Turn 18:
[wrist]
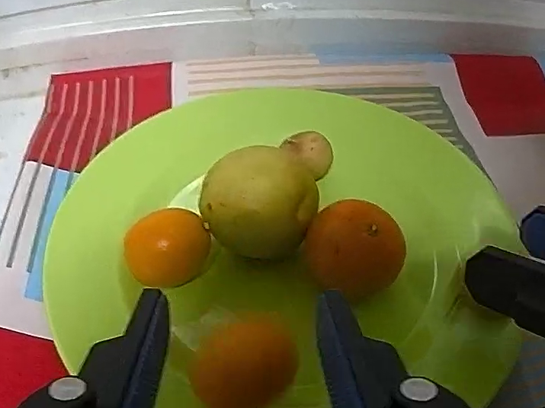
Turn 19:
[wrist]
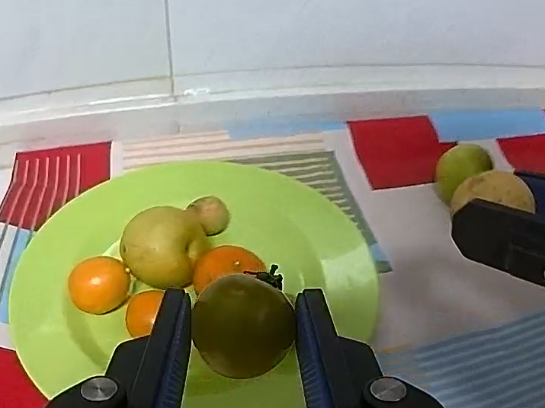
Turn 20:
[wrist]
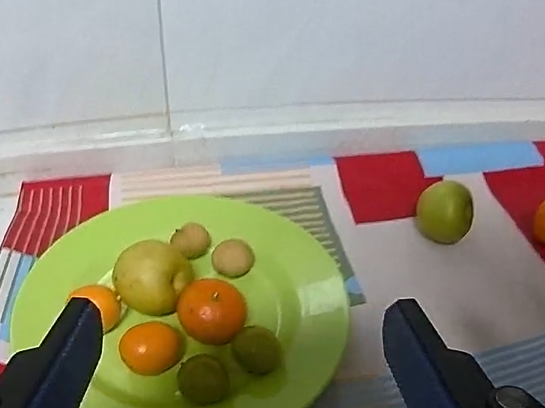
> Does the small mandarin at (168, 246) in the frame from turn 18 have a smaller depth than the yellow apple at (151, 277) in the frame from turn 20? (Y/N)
Y
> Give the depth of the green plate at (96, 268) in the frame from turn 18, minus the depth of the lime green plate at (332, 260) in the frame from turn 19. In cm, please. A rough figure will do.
-9
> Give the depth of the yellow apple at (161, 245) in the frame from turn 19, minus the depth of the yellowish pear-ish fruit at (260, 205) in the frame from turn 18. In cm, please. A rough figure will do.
7
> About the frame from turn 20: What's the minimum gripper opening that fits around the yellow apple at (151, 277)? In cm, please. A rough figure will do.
4
